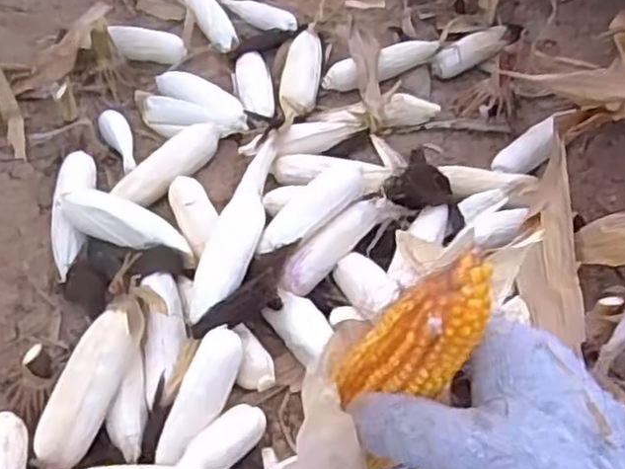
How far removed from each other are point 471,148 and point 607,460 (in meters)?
0.95

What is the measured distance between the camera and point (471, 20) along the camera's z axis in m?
1.36

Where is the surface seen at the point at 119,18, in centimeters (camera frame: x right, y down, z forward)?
(-37.7, -42.4, 141.0)

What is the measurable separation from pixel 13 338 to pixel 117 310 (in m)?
0.17

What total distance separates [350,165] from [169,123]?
1.125ft

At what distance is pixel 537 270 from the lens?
95.2 cm

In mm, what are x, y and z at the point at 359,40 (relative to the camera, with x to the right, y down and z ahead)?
(82, -337, 1244)

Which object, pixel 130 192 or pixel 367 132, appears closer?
pixel 130 192

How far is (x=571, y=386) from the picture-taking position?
31.2cm

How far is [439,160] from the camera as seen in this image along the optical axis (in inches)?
46.48

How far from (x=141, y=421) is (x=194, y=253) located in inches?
8.96

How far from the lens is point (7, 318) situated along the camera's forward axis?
937 millimetres

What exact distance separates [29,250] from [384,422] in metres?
0.80

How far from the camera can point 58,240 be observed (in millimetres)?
990

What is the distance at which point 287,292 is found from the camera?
0.95 m

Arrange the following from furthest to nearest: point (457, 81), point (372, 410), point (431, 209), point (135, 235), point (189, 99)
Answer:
point (457, 81), point (189, 99), point (431, 209), point (135, 235), point (372, 410)

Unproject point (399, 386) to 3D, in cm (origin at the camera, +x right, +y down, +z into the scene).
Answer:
(3.9, 6.8, 32.8)

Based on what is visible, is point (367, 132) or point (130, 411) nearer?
point (130, 411)

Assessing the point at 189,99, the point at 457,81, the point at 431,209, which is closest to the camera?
the point at 431,209

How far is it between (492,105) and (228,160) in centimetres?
45.3

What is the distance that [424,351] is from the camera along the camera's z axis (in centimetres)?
31.6

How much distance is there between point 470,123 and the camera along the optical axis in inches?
47.63

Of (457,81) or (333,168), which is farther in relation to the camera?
(457,81)
